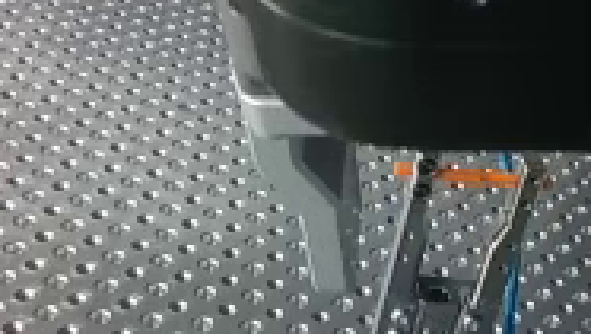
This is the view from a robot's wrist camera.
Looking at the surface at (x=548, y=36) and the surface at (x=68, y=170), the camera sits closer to the surface at (x=548, y=36).
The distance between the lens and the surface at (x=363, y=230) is 484 millimeters.
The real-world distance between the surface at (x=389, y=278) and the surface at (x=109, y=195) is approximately 267 millimeters.
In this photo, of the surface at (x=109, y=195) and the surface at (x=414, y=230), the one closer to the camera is the surface at (x=414, y=230).
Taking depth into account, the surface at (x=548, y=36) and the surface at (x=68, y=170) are 436 millimeters apart.
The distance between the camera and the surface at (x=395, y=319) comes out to 249 millimeters.
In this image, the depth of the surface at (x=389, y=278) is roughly 241 millimeters.
